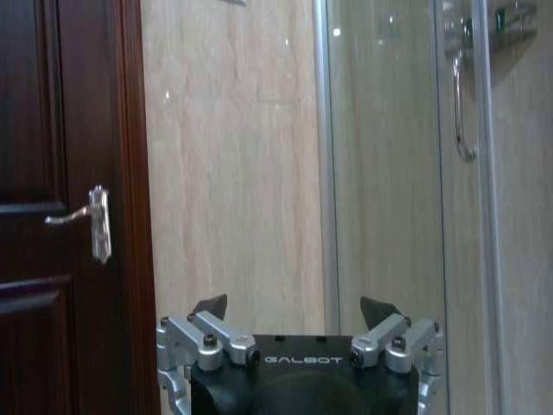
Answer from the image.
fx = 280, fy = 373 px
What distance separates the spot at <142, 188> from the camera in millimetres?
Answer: Approx. 661 millimetres
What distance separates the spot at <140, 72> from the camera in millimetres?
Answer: Approx. 664 millimetres
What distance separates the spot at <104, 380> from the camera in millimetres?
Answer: Approx. 719 millimetres
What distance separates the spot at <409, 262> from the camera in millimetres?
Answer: Approx. 631 millimetres
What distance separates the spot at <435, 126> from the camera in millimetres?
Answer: Approx. 567 millimetres
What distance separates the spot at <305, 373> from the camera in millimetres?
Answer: Approx. 120 millimetres
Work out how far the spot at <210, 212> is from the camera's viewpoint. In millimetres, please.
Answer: Approx. 744 millimetres
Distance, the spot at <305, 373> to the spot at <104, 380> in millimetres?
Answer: Approx. 809 millimetres
